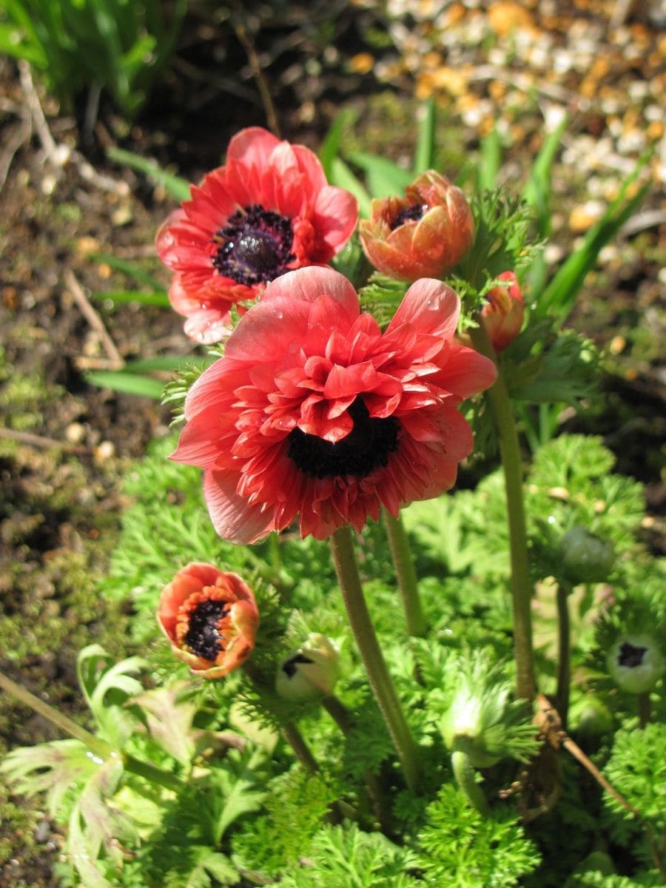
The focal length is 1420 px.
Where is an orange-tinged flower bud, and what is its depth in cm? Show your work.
Location: (209, 619)
Edges: (189, 564), (227, 673)
Apparent size = √((227 − 189)² + (673 − 564)²) = 115 px
Real size ≈ 2.9 cm
Depth = focal length × real size / apparent size = 1420 × 2.9 / 115 = 35.8 cm
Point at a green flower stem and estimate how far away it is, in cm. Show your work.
Location: (514, 518)
Edges: (476, 315), (530, 698)
Apparent size = √((530 − 476)² + (698 − 315)²) = 387 px
Real size ≈ 10.1 cm
Depth = focal length × real size / apparent size = 1420 × 10.1 / 387 = 37.1 cm
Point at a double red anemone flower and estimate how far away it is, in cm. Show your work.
Location: (331, 408)
Edges: (203, 480), (459, 345)
Apparent size = √((459 − 203)² + (480 − 345)²) = 289 px
Real size ≈ 6.1 cm
Depth = focal length × real size / apparent size = 1420 × 6.1 / 289 = 30.0 cm
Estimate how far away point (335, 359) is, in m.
0.295
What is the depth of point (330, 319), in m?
0.296
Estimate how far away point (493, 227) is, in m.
0.336
